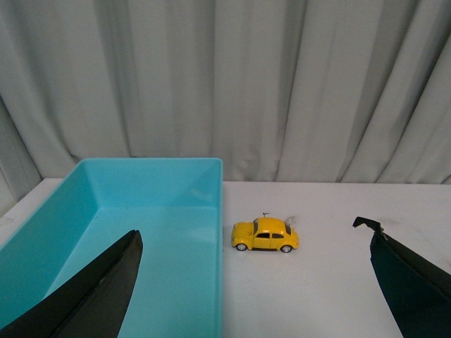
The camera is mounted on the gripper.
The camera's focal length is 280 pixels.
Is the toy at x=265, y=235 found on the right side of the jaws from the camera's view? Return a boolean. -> True
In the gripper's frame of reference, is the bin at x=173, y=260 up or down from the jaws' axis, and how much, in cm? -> It's 25.5cm down in the gripper's frame.
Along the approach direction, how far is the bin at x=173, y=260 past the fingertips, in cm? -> 22.2cm more.
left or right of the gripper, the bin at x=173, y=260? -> From what I can see, left.
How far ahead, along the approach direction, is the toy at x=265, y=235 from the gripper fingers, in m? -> Around 0.244m to go.
